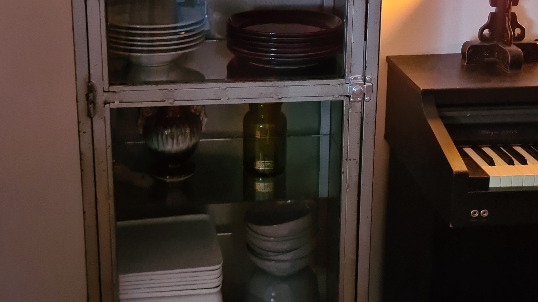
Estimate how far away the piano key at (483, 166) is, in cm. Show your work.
Opposite edges: (470, 147), (499, 187)
Physical size: about 10.8 cm
Size in pixels = sqrt((499 - 470)^2 + (187 - 147)^2) = 49 px
Focal length: about 750 px
Depth = focal length * physical size / size in pixels = 750 * 10.8 / 49 = 165.3 cm
